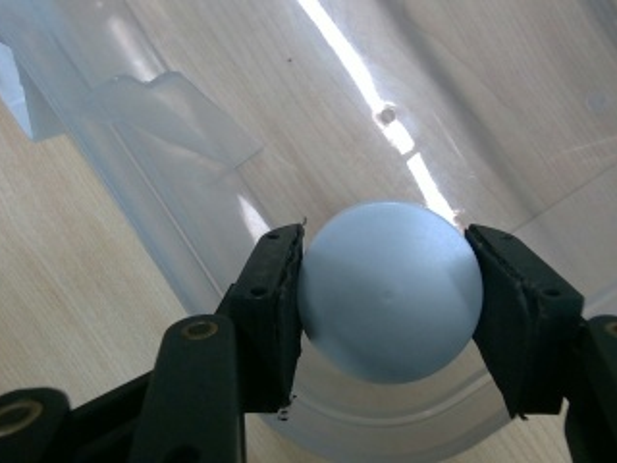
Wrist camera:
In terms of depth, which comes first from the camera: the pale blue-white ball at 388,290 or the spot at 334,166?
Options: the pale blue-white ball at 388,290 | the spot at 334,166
the pale blue-white ball at 388,290
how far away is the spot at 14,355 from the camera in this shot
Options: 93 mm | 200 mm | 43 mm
200 mm
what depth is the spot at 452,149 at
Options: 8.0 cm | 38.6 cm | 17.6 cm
17.6 cm
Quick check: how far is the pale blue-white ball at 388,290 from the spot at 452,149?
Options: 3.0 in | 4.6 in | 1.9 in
4.6 in
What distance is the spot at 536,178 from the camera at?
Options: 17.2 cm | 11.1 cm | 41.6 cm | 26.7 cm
17.2 cm
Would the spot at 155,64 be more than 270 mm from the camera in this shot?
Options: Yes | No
No
